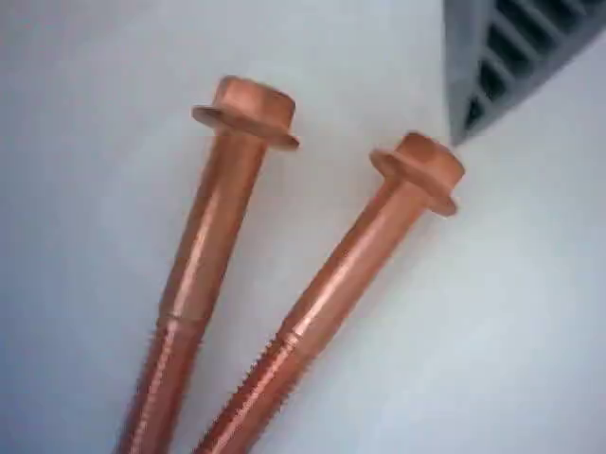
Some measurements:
Let me know the depth of point (x=361, y=102). Answer: 16.9 centimetres.
Let me know the depth of point (x=340, y=154). Answer: 17.3 centimetres.
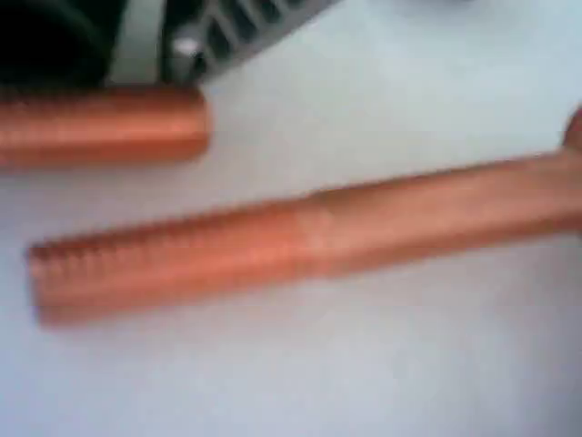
Let me know the depth of point (x=225, y=164). Answer: 12.5 centimetres.
Let me know the depth of point (x=546, y=272). Answer: 13.8 centimetres.
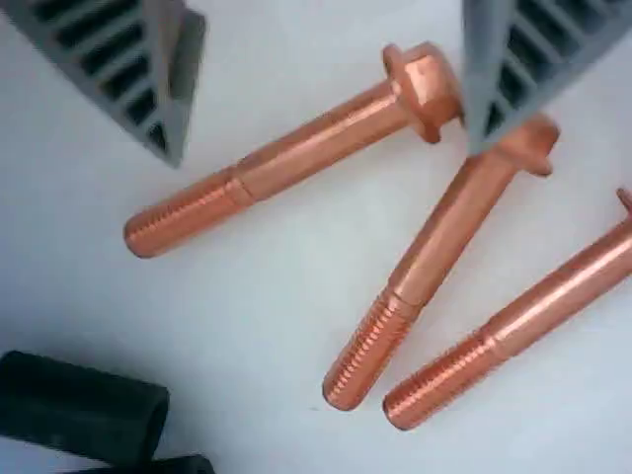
Let me know the depth of point (x=267, y=426). Answer: 16.6 centimetres.
Let me know the depth of point (x=323, y=328). Answer: 17.0 centimetres.
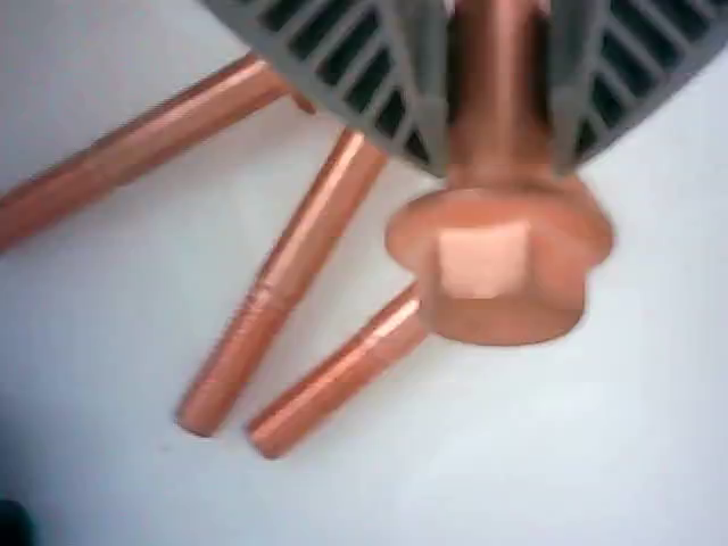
Let me know the depth of the copper bolt @ (x=489, y=265). Answer: 7.7 centimetres.
Let me know the depth of point (x=509, y=162). Answer: 8.1 centimetres.
